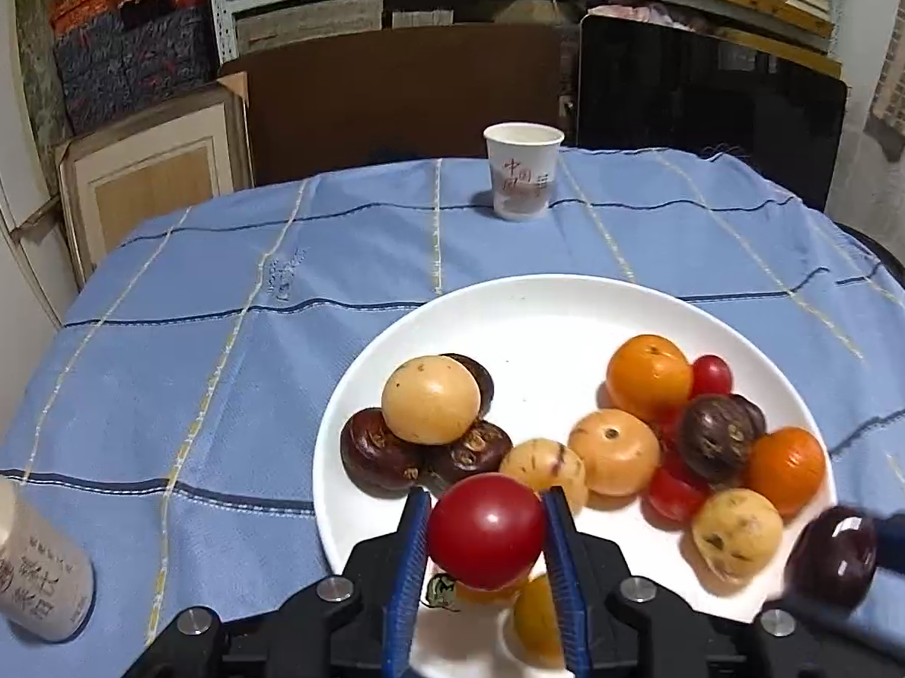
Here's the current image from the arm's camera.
Measured in real life, the narrower of the paper cup and the red tomato at pixel x=485, y=531 is the red tomato.
The red tomato at pixel x=485, y=531 is the target; the vertical direction the paper cup needs to travel in the image is down.
the depth move for the red tomato at pixel x=485, y=531 to reach the white plate at pixel x=552, y=311, relative to the camera, is farther
toward the paper cup, the camera-relative depth direction for the red tomato at pixel x=485, y=531: farther
The vertical direction in the picture that takes the paper cup to the white plate at pixel x=552, y=311 is down.
